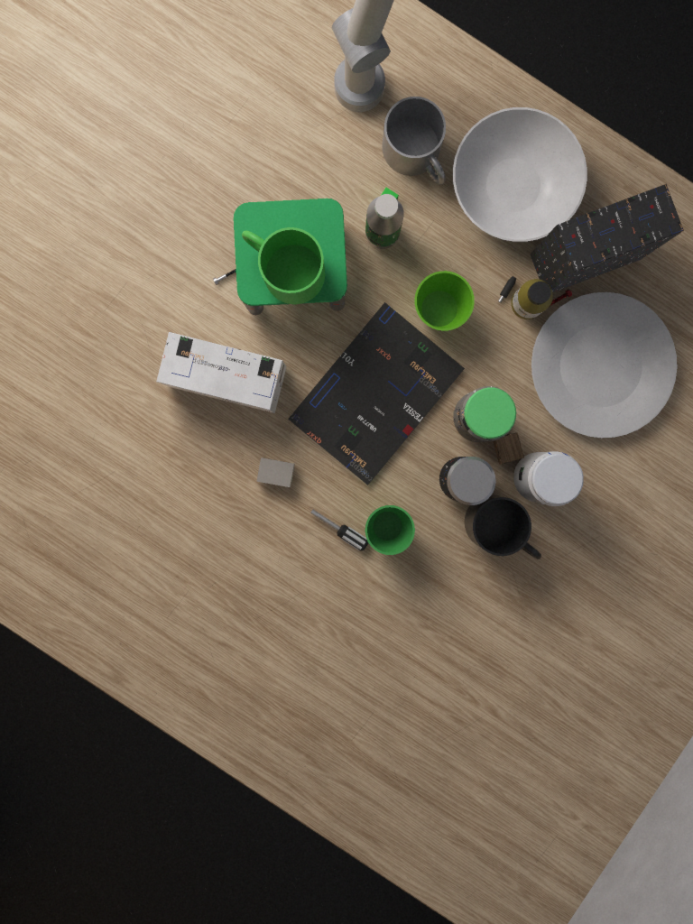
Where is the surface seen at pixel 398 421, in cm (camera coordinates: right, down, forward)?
(7.6, -5.8, 146.8)

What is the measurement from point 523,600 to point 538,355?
1.174 ft

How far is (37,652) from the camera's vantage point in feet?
7.483

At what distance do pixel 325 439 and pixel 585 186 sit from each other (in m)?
0.513

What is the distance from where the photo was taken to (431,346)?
57.76 inches

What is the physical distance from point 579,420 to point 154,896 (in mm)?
1537

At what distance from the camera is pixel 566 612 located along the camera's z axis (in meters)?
1.480

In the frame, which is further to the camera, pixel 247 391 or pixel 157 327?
pixel 157 327

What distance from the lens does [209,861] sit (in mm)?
2283

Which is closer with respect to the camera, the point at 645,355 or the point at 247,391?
the point at 247,391

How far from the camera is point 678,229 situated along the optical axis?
1.288m

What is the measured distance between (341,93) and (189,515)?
0.647 m

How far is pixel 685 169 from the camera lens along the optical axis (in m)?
2.275

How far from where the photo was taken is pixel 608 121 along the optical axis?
227.5cm

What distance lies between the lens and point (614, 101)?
2.275 meters

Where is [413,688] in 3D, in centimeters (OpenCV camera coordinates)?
(9.9, 33.2, 148.1)

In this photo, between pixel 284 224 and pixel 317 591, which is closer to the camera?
pixel 284 224
